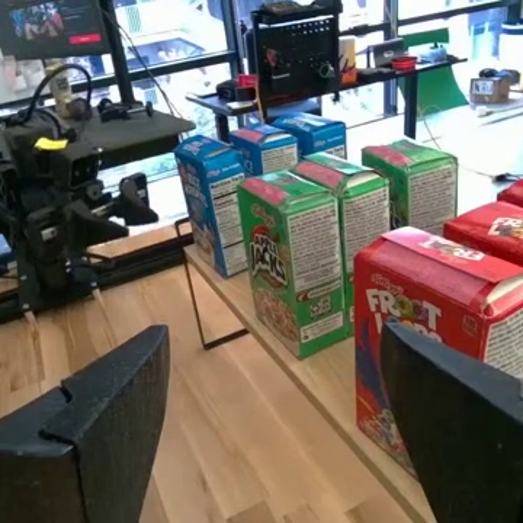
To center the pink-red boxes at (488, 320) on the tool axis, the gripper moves 8.7 cm right and 2.9 cm down.
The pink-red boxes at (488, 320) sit 18.2 cm from the camera.
